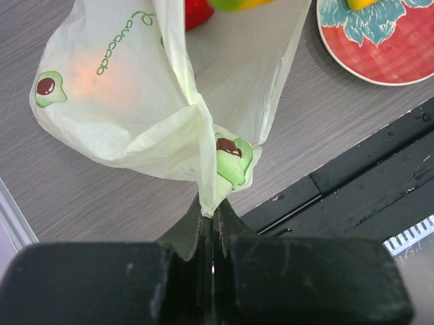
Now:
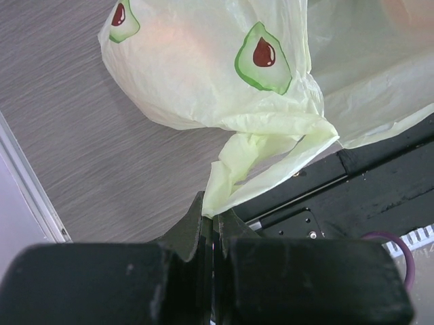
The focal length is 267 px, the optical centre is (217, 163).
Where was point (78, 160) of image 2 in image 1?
[69, 203]
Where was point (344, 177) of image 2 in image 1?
[318, 196]
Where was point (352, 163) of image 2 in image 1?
[324, 183]
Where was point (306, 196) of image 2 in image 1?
[286, 218]
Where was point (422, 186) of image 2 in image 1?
[388, 198]
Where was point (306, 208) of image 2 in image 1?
[288, 229]
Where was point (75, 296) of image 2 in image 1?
on the gripper
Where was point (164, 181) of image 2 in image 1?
[153, 216]
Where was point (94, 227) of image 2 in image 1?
hidden
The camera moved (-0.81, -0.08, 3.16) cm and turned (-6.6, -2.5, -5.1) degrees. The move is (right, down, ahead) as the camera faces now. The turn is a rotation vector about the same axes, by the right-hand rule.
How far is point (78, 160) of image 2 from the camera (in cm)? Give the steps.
Match in image 1: (69, 203)
Lens distortion: small
Corrected for the turn = (69, 203) rotated by (6.6, 2.5, 5.1) degrees = (83, 159)
Parallax in x = 83 - 78 = 5 px, too small to triangulate
Estimated depth ~ 38.0 cm
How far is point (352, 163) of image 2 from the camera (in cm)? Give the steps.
Match in image 1: (324, 183)
Lens distortion: small
Corrected for the turn = (324, 183) rotated by (6.6, 2.5, 5.1) degrees = (336, 162)
Parallax in x = 336 - 352 = -16 px
Pixels from centre = 336 - 217 = 119 px
Depth = (focal length * move right - pixels from centre * move ahead) / parallax = (267 * (-0.81) - 119 * 3.16) / (-16) = (-216.27 - 376.04) / (-16) = -592.31 / (-16) = 37.0 cm
